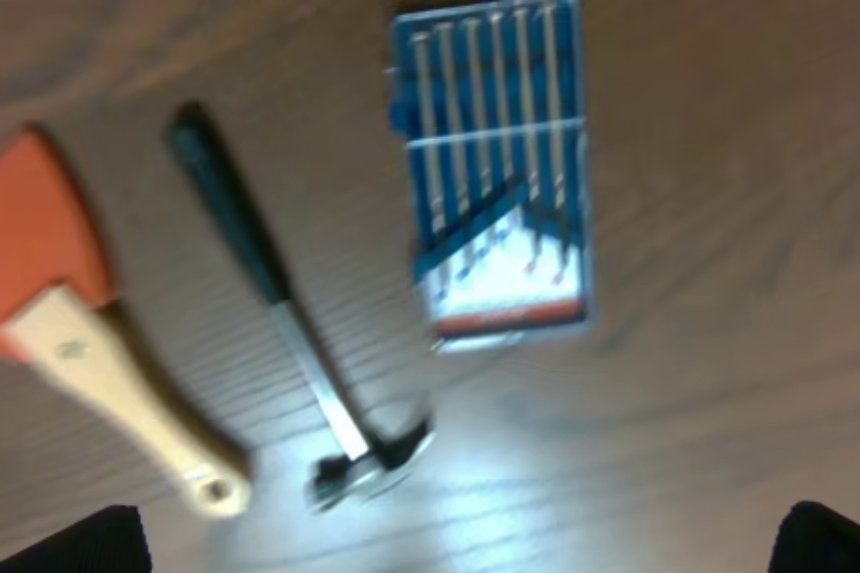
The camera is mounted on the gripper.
In the approach direction, what's the distance between the fingertips and the metal shaft at (321, 375) (inches)?
Answer: 6.8 inches.
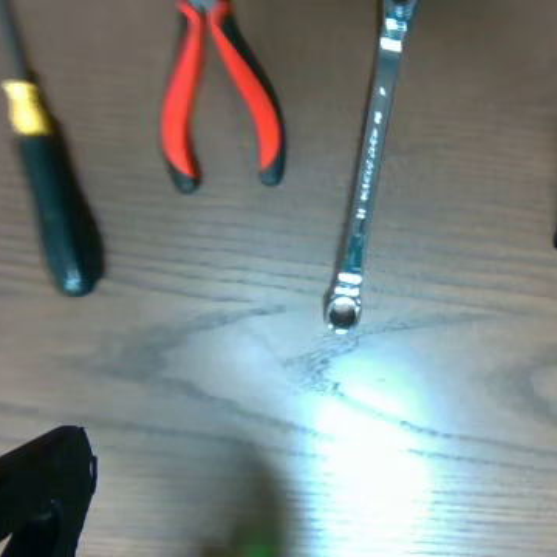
In the approach direction, what's the distance between the fingertips and the screwdriver at (68, 231) (inches)?
Answer: 5.7 inches.
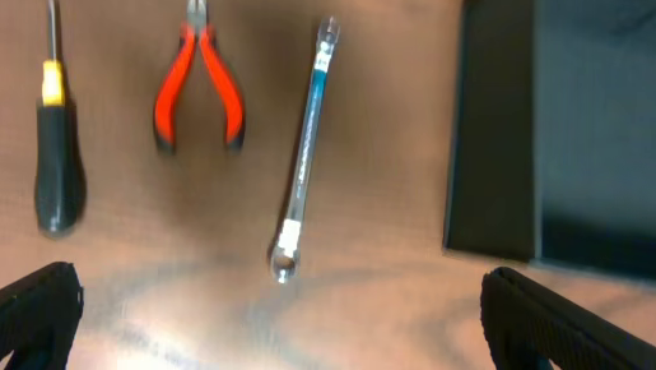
In the approach direction, what's the distance between the fingertips and the wrench at (284, 255) (inches)?
Answer: 4.8 inches.
